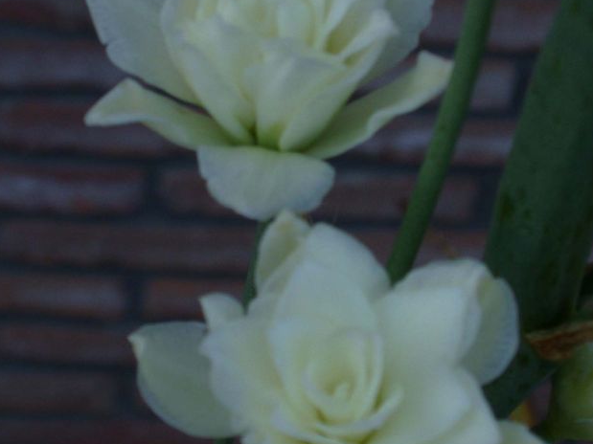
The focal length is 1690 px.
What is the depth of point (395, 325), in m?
0.30
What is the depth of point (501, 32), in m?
0.86
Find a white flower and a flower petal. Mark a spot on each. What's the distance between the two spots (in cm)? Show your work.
White flower: pixel (269, 51), depth ≈ 30.5 cm
Flower petal: pixel (382, 105), depth ≈ 31.0 cm
Offset in the image plane ≈ 2.3 cm
Depth offset = 31.0 - 30.5 = 0.5 cm
Distance = √(offset in the image plane² + depth offset²) = √(2.3² + 0.5²) = 2.4 cm
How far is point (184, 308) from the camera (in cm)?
95.5
